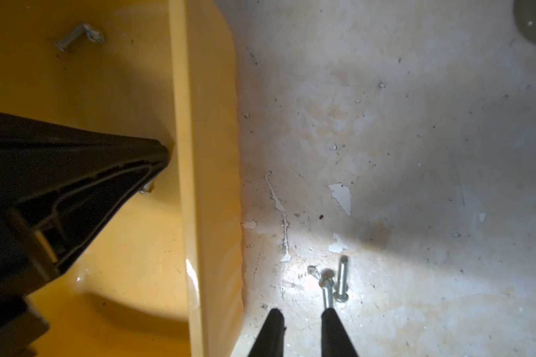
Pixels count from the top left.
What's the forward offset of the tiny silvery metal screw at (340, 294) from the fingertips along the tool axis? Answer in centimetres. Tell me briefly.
Something like 4.1 cm.
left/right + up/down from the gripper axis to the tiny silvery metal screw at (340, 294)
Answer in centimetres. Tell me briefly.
Go 2.8 cm right and 3.0 cm down.
